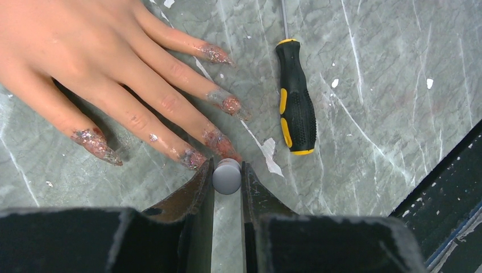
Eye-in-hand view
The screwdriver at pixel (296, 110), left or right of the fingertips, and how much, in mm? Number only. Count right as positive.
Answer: +46
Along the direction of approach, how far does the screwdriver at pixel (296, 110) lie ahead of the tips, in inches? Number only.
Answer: 1.7
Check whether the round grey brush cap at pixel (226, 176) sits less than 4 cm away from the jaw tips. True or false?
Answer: true
